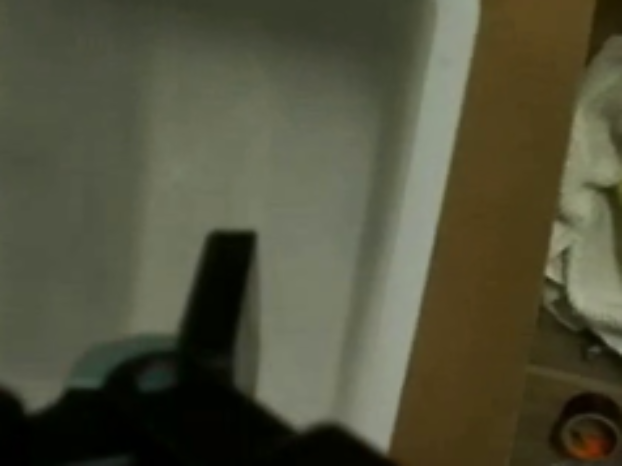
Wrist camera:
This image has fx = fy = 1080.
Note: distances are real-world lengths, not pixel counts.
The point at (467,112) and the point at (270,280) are 14.5 cm apart.
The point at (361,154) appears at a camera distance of 50.5 cm.
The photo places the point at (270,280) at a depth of 55.9 cm.
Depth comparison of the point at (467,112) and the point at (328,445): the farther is the point at (467,112).
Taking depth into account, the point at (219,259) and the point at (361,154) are 36.1 cm apart.
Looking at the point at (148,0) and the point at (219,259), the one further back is the point at (148,0).
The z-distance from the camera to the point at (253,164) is 52.7 cm.
